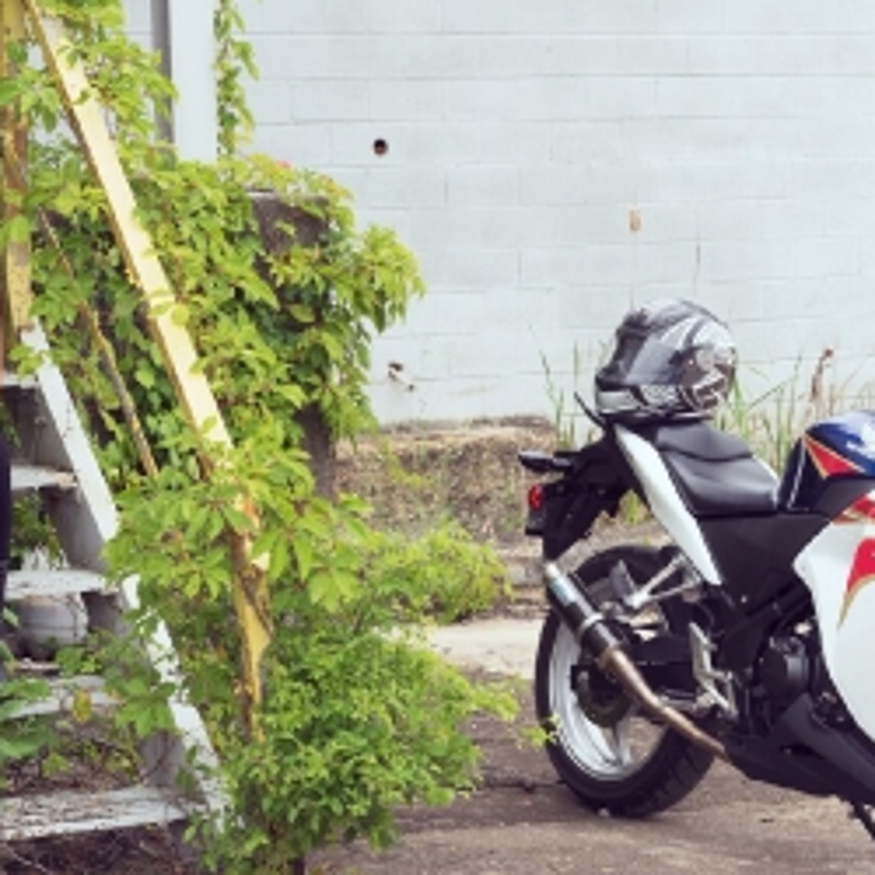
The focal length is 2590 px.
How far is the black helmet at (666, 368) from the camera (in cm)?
605.1
